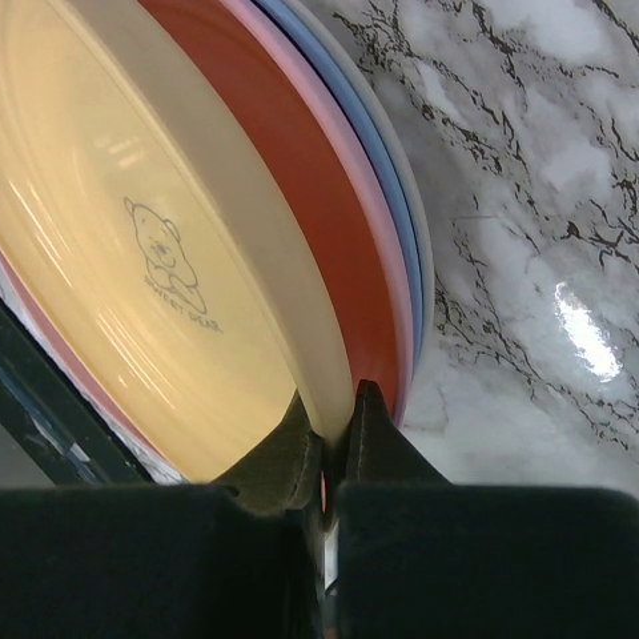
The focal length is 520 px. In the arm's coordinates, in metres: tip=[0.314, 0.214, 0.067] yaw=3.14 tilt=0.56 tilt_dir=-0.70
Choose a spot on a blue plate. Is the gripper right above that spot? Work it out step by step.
Blue plate: at (289, 29)
Going straight down, the gripper lands at: (410, 310)
Gap right in the image ≈ -0.014 m
Gap up in the image ≈ 0.090 m
Image right, in the arm's axes = (cos(yaw), sin(yaw)) = (cos(3.14), sin(3.14)) = (-1.000, 0.002)
Image up, in the arm's axes = (-sin(yaw), cos(yaw)) = (-0.002, -1.000)
Move = gap right * image right + gap up * image up = -0.014 * (-1.000, 0.002) + 0.090 * (-0.002, -1.000) = (0.014, -0.090) m
Goal = tip + move = (0.314, 0.214) + (0.014, -0.090) = (0.328, 0.124) m
Length of the move = sqrt(0.014^2 + (-0.090)^2) = 0.091 m
Lined up (within 0.02 m)? 0.091 >= 0.02, so no
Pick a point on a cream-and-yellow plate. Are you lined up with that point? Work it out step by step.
Cream-and-yellow plate: at (127, 199)
Going straight down, the gripper lands at: (410, 310)
Gap right in the image ≈ -0.081 m
Gap up in the image ≈ 0.043 m
Image right, in the arm's axes = (cos(yaw), sin(yaw)) = (cos(3.14), sin(3.14)) = (-1.000, 0.002)
Image up, in the arm's axes = (-sin(yaw), cos(yaw)) = (-0.002, -1.000)
Move = gap right * image right + gap up * image up = -0.081 * (-1.000, 0.002) + 0.043 * (-0.002, -1.000) = (0.081, -0.043) m
Goal = tip + move = (0.314, 0.214) + (0.081, -0.043) = (0.395, 0.171) m
Length of the move = sqrt(0.081^2 + (-0.043)^2) = 0.092 m
Lined up (within 0.02 m)? 0.092 >= 0.02, so no
